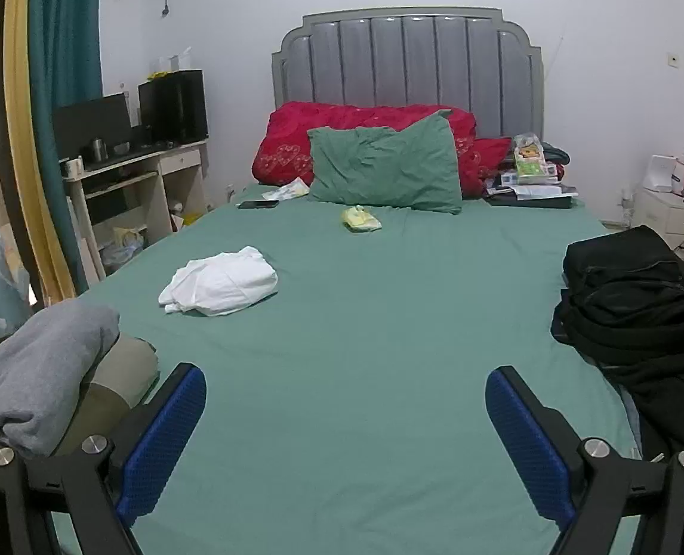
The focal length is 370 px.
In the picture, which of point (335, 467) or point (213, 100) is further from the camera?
point (213, 100)

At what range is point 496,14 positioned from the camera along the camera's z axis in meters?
1.409

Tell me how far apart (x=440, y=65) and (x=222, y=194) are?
154.7cm

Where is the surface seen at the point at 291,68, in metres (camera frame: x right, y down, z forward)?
(-0.282, -1.159, 1.784)

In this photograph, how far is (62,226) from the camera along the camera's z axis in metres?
1.354

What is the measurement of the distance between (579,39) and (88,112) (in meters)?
2.779

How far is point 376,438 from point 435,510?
124 mm

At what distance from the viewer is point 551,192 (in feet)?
3.915

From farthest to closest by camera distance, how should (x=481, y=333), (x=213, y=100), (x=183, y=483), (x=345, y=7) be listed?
(x=213, y=100)
(x=345, y=7)
(x=481, y=333)
(x=183, y=483)

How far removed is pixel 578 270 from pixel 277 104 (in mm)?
1818

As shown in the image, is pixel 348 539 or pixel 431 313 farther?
pixel 431 313

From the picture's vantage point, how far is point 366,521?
0.314 metres

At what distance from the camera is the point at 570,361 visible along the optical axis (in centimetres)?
49.7

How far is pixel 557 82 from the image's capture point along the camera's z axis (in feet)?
5.110

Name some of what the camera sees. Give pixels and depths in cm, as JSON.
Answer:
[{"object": "white garment", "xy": [221, 283], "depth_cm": 72.4}, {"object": "green pillow", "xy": [388, 164], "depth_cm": 125.7}, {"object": "gray garment", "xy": [39, 369], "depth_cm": 34.3}]

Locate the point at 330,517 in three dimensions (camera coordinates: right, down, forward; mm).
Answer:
(-12, 249, 320)

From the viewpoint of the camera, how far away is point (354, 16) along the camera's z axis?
1593mm

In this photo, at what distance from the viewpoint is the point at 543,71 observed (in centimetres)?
152.7
